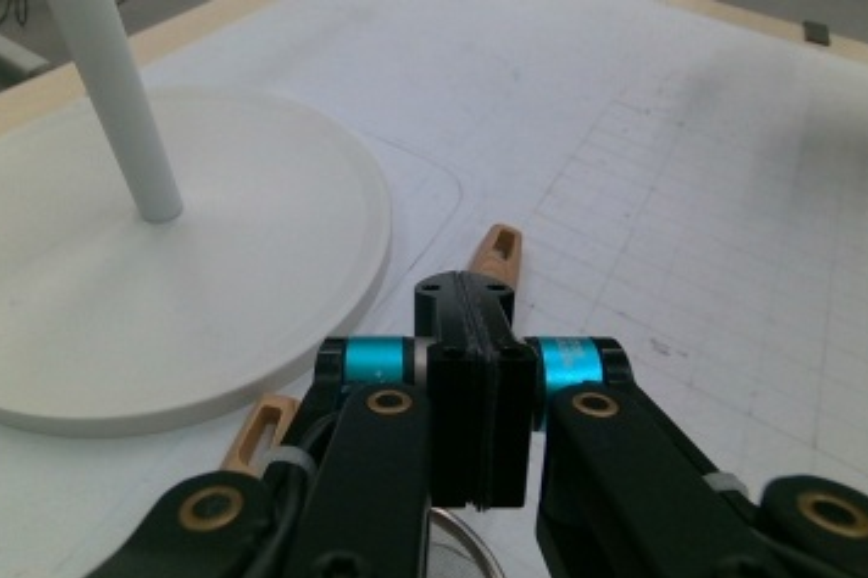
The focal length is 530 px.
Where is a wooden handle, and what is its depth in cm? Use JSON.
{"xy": [498, 254], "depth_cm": 23.5}
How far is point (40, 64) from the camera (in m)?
1.341
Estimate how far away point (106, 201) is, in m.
0.241
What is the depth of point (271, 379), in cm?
19.5
